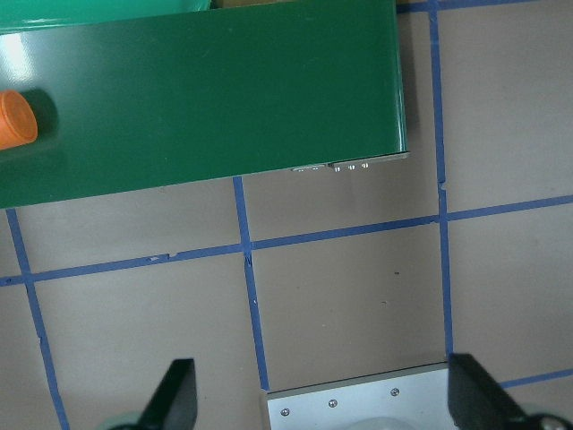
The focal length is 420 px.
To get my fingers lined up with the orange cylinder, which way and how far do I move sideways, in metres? 0.238 m left
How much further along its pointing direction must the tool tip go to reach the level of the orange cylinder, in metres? 0.200 m
